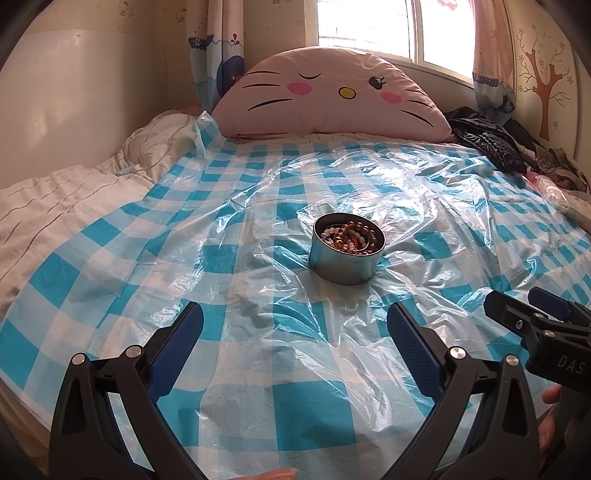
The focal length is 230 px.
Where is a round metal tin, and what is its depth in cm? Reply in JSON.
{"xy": [345, 255], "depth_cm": 25.6}
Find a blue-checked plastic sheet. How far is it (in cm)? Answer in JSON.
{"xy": [155, 229], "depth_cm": 31.2}
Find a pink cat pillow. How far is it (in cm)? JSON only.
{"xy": [329, 100], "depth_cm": 79.0}
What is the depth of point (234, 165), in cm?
64.7
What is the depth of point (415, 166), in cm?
63.6
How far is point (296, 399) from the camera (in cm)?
13.8
